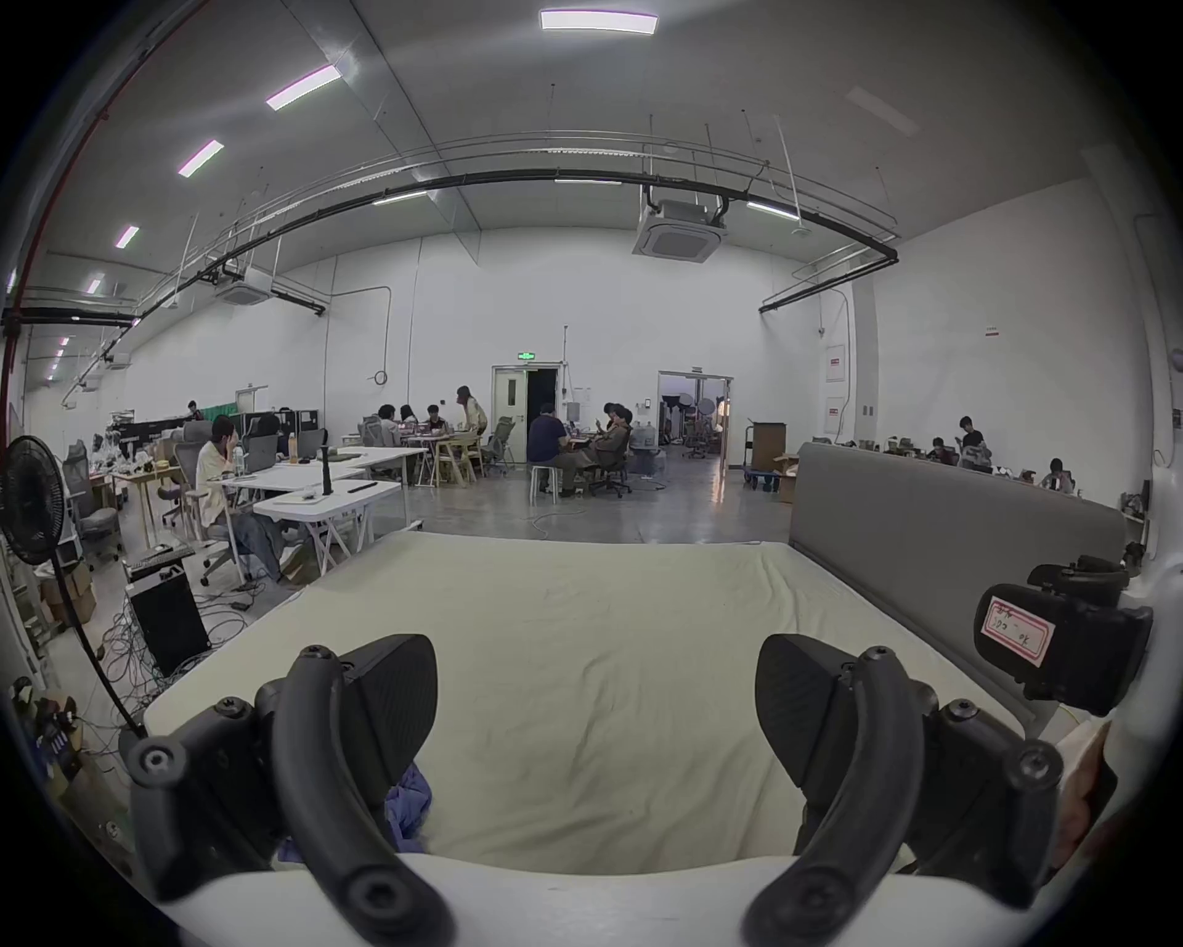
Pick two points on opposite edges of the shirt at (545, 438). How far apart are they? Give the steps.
Real span ≈ 56.5 cm
Edge pixels: (542, 462), (550, 415)
Span in pixels = √((550 - 542)² + (462 - 415)²) = 48 px
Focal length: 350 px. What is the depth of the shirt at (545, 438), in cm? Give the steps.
Depth = focal length · real span / span in pixels = 350 · 56.5 / 48 = 412.0 cm
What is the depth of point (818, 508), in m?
1.332
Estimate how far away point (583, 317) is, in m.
6.842
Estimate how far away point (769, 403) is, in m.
7.233
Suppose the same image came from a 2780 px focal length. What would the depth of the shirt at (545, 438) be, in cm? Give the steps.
Depth = focal length · real span / span in pixels = 2780 · 56.5 / 48 = 3272.3 cm
